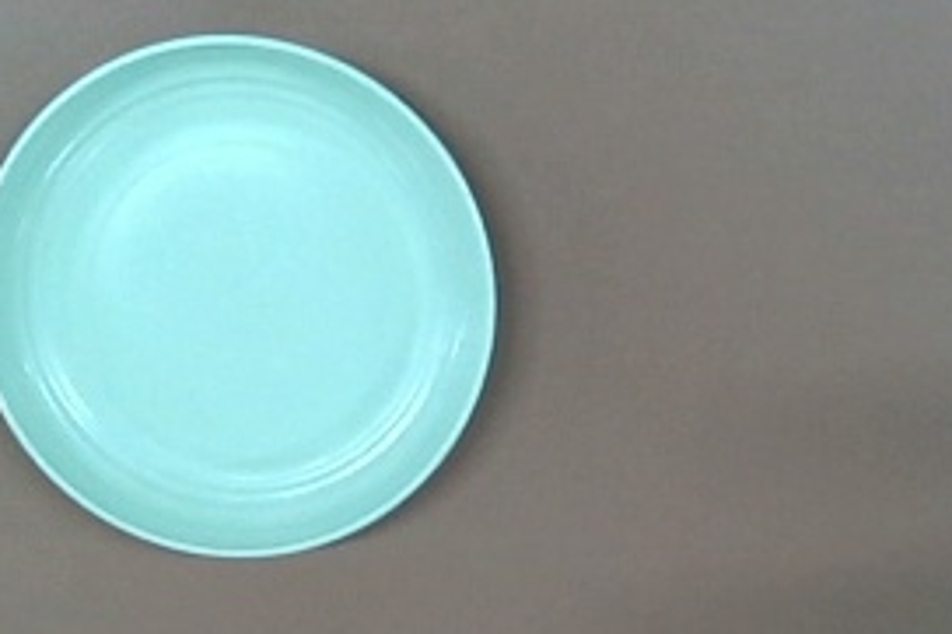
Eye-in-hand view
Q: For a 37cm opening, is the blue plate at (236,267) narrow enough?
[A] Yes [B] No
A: A
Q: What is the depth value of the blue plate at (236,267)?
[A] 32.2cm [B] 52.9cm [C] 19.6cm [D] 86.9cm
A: B
